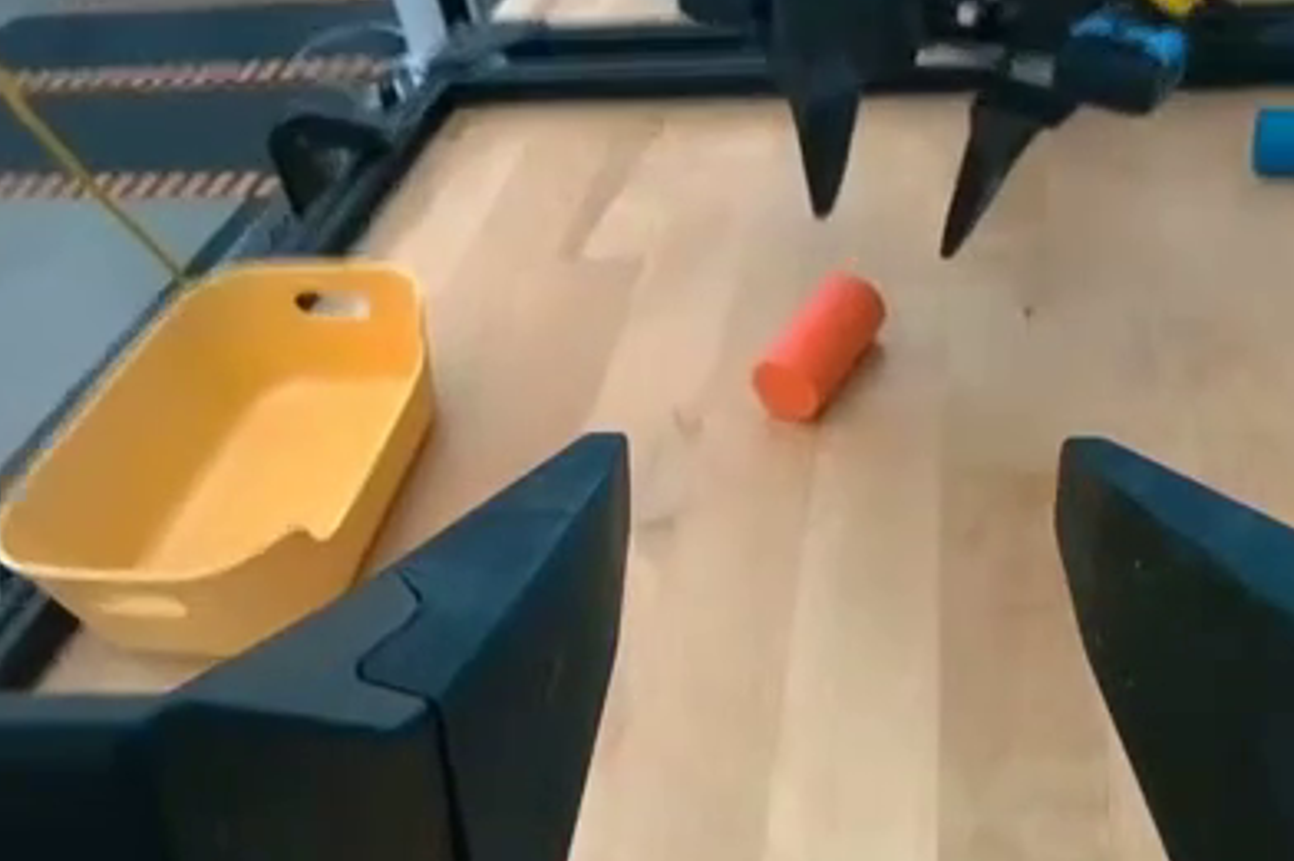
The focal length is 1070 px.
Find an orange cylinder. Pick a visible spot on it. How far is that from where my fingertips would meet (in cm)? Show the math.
Where the fingertips would meet: pixel (846, 501), depth ≈ 11.0 cm
Orange cylinder: pixel (800, 371), depth ≈ 40.1 cm
Ahead = object depth − fingertip depth = 40.1 − 11.0 = 29.1 cm
Right of the fingertips ≈ 1.0 cm
Down from the fingertips ≈ 0.2 cm
Distance = √(ahead² + right² + down²) = √(29.1² + 1.0² + 0.2²) = 29.1 cm
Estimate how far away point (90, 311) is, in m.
2.006
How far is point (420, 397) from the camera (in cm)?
40.8
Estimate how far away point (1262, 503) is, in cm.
36.2
